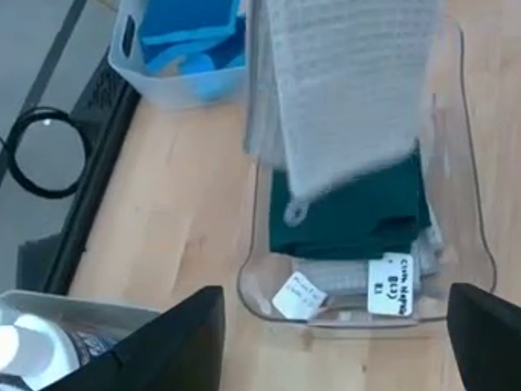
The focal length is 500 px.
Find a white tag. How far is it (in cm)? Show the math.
Position in the image: (390, 269)
Endpoints: (390, 254), (390, 315)
Size in the image = 315 − 254 = 61 px
Actual size ≈ 4.8 cm
Depth = focal length × actual size ÷ size in the image = 500 × 4.8 ÷ 61 = 39.3 cm
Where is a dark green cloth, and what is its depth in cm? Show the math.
Position in the image: (365, 222)
Endpoints: (269, 222), (425, 200)
Size in the image = √((425 − 269)² + (222 − 200)²) = 158 px
Actual size ≈ 12.4 cm
Depth = focal length × actual size ÷ size in the image = 500 × 12.4 ÷ 158 = 39.2 cm
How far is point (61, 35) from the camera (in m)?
2.01
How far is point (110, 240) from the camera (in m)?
0.51
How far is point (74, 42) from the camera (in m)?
1.97
